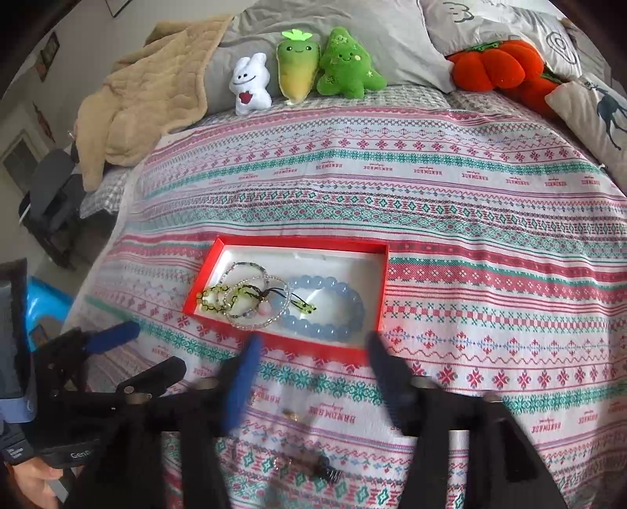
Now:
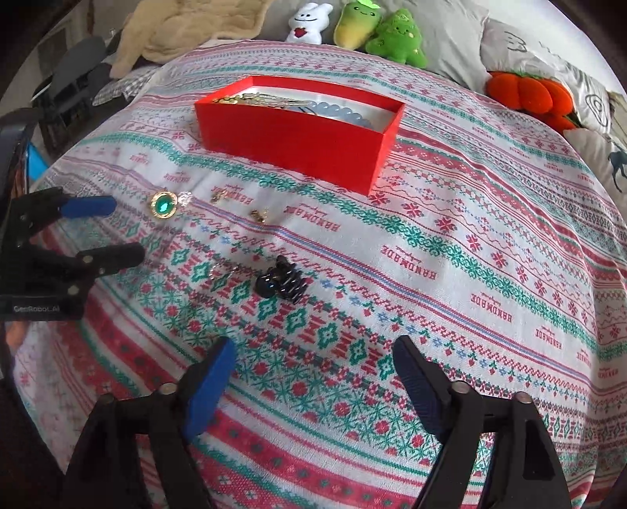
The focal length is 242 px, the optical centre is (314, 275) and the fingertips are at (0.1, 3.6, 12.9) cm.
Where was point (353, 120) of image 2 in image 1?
[339, 297]
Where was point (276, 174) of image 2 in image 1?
[289, 367]
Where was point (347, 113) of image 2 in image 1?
[332, 284]
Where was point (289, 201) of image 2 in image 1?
[310, 399]
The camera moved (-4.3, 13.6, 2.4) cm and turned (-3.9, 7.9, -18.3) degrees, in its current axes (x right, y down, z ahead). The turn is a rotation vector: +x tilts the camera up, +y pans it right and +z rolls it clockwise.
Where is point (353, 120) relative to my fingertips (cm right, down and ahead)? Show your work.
Same point in image 1: (339, 297)
Lens distortion: too large to triangulate
Estimated depth ~ 17.2 cm
Right of the camera ~ 3.3 cm
Down from the camera ~ -13.1 cm
Offset = (right, down, depth) - fingertips = (3.3, -13.1, 17.2) - (0.1, 3.6, 12.9) = (3.2, -16.7, 4.3) cm
Between the fingers? no
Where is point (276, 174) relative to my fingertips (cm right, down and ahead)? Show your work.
Same point in image 1: (289, 367)
Lens distortion: too large to triangulate
Estimated depth ~ 18.3 cm
Right of the camera ~ -3.1 cm
Down from the camera ~ -8.3 cm
Offset = (right, down, depth) - fingertips = (-3.1, -8.3, 18.3) - (0.1, 3.6, 12.9) = (-3.2, -11.9, 5.4) cm
Between the fingers? no
